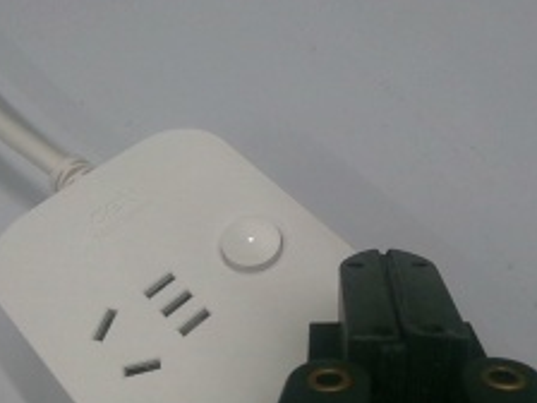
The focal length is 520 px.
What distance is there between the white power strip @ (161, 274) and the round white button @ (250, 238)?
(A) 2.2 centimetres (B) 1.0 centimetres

(A) 2.2 centimetres

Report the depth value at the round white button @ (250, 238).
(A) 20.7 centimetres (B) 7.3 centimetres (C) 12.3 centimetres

(C) 12.3 centimetres

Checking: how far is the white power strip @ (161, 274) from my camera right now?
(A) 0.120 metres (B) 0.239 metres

(A) 0.120 metres

